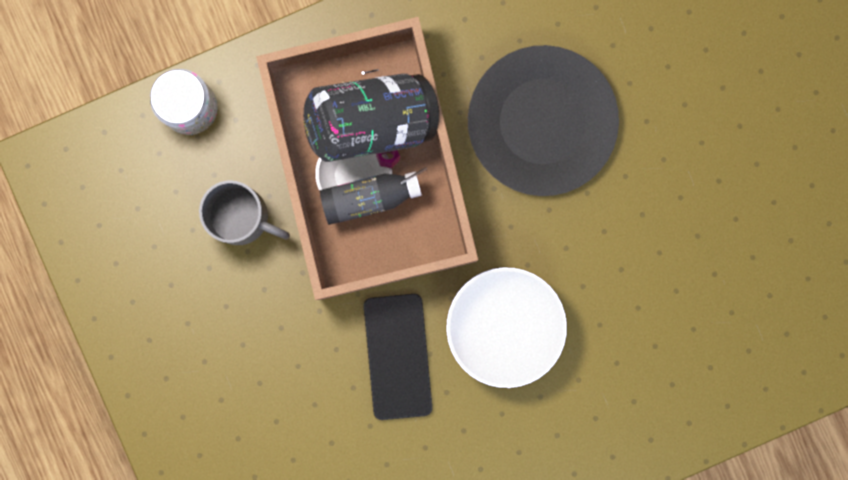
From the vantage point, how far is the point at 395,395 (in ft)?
8.538

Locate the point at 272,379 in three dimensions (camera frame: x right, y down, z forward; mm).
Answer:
(-189, 174, 2611)

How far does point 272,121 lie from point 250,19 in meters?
0.805

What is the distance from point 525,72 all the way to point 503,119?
6.5 centimetres

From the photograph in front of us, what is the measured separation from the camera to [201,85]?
8.167 ft

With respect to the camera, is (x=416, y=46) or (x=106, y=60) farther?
(x=106, y=60)

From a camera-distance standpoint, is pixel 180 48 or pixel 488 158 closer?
pixel 488 158

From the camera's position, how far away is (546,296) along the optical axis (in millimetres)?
2578

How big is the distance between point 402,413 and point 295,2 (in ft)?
2.988

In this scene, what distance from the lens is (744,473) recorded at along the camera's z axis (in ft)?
10.673

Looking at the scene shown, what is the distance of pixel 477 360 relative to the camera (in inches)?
102.03

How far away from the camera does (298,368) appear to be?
261.1cm

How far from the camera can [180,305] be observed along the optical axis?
2.614 m

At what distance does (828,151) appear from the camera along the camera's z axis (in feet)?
8.598

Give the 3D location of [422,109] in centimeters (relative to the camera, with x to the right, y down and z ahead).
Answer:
(-0.2, -15.4, 247.2)

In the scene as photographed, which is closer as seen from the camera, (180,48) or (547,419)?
(547,419)

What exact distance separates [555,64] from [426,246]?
27.9 centimetres
